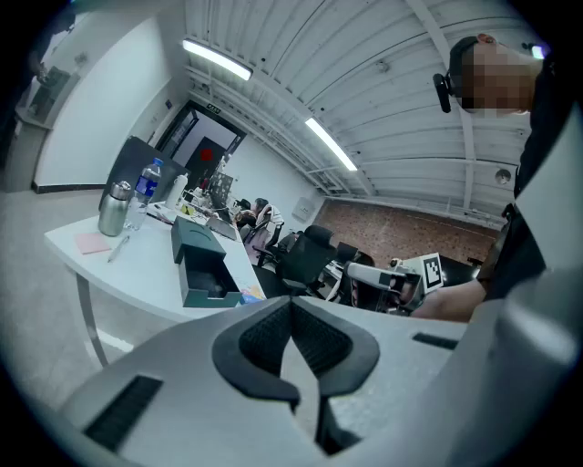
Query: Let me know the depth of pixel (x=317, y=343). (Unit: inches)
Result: The depth is 3.0 inches.
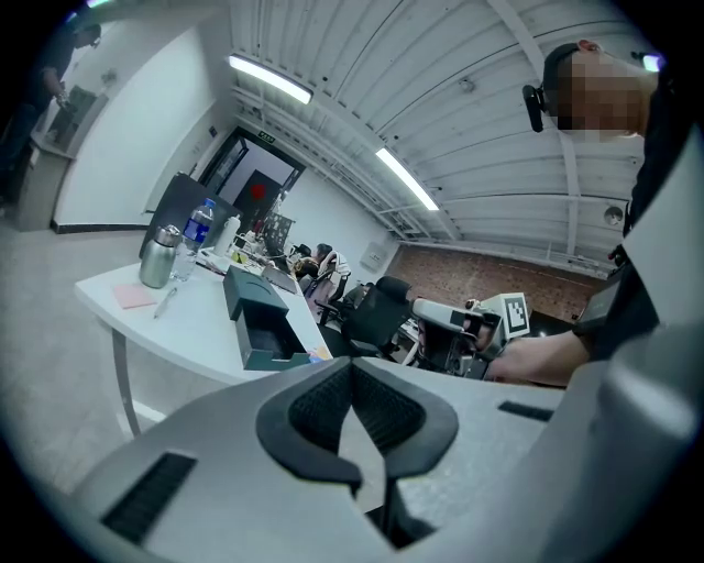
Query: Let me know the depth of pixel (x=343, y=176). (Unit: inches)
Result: The depth is 125.1 inches.
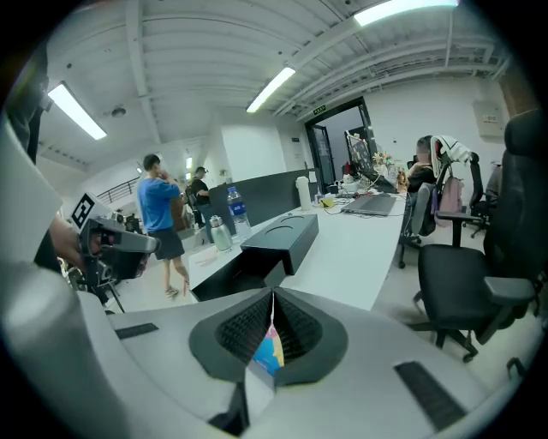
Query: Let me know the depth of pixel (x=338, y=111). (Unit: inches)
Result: The depth is 95.0 inches.
